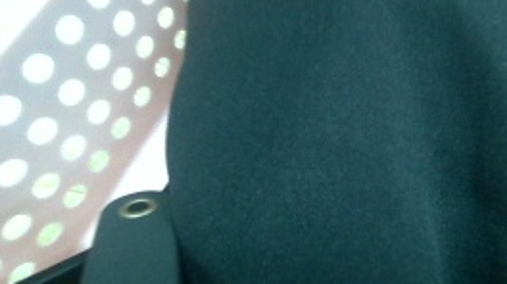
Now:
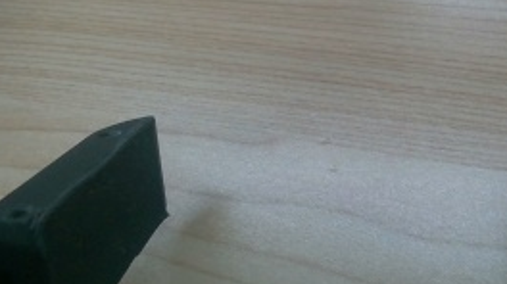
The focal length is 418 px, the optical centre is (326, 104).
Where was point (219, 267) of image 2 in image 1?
out of view
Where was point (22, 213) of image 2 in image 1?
on the gripper
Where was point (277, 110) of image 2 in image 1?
out of view
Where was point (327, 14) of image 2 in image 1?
out of view
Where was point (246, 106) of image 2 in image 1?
out of view
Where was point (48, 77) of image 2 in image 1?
out of view
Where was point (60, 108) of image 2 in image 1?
out of view
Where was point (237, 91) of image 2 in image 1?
out of view
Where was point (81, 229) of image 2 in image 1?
on the gripper
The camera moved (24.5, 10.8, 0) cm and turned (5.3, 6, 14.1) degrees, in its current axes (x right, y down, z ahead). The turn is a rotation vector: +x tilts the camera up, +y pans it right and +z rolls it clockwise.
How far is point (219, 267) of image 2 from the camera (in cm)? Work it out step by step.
In image 1: out of view, so can't triangulate
Depth by eye ≈ 9.6 cm
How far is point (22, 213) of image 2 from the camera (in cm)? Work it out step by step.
In image 1: it moves with the camera, so can't triangulate
Depth by eye ≈ 5.6 cm
